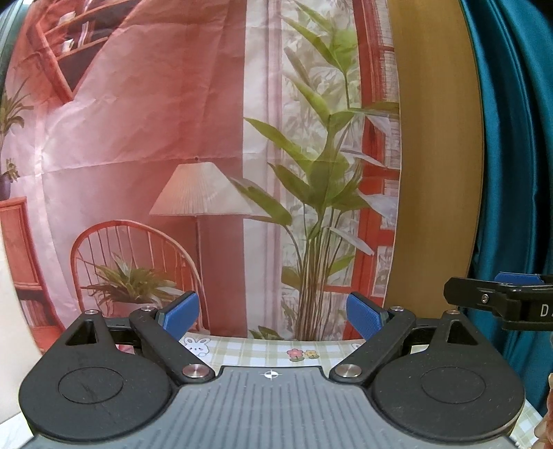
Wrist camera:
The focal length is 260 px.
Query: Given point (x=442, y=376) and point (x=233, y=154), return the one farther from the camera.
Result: Point (x=233, y=154).
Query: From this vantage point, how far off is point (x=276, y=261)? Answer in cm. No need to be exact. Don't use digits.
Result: Sixty centimetres.
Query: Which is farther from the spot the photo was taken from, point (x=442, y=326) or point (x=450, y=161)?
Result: Point (x=450, y=161).
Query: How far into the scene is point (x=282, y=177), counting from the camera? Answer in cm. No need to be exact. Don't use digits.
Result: Fifty-six centimetres.
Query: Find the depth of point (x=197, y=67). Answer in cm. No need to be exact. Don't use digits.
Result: Forty-nine centimetres.
